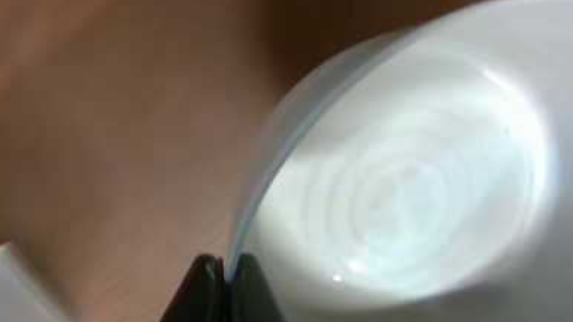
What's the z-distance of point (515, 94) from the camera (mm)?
146 millimeters

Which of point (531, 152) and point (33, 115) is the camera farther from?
point (33, 115)

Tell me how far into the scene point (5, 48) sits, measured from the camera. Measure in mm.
205 millimeters

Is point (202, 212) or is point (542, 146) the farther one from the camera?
point (202, 212)

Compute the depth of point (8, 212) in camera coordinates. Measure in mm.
228 millimeters

